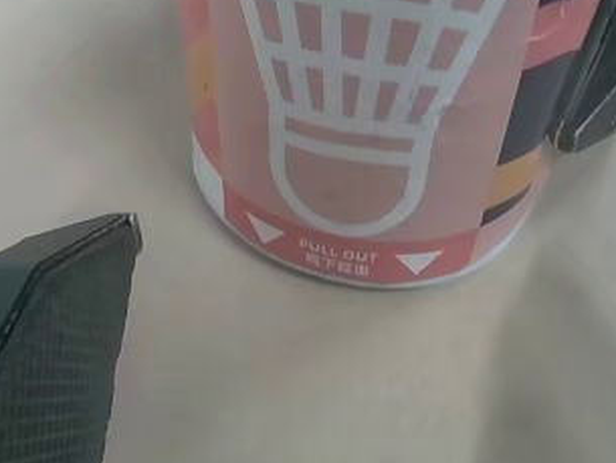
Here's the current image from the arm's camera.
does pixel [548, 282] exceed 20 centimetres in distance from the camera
no
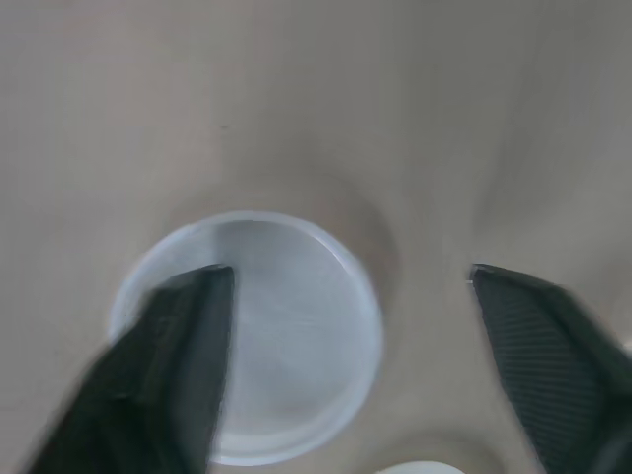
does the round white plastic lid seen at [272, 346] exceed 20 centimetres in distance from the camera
no
